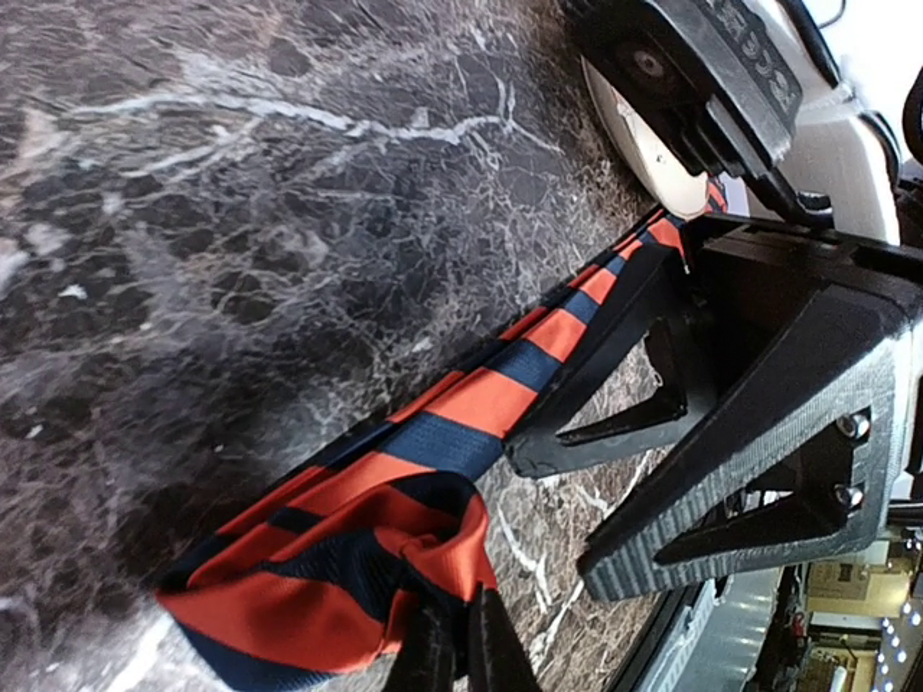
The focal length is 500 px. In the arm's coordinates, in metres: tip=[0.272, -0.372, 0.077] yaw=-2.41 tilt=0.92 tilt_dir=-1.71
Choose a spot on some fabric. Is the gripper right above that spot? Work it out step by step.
Fabric: at (306, 587)
Where the gripper would land: (310, 547)
Offset right in the picture ≈ -0.020 m
Offset up in the picture ≈ 0.002 m
Picture right, in the arm's axes = (cos(yaw), sin(yaw)) = (cos(-2.41), sin(-2.41)) = (-0.744, -0.668)
Picture up, in the arm's axes = (-sin(yaw), cos(yaw)) = (0.668, -0.744)
Move = offset right × picture right + offset up × picture up = -0.020 × (-0.744, -0.668) + 0.002 × (0.668, -0.744) = (0.016, 0.012) m
Goal = tip + move = (0.272, -0.372) + (0.016, 0.012) = (0.288, -0.360) m
Length of the move = √(0.016² + 0.012²) = 0.02000 m
Lined up (within 0.02 m)? 0.02000 ≥ 0.02, so no
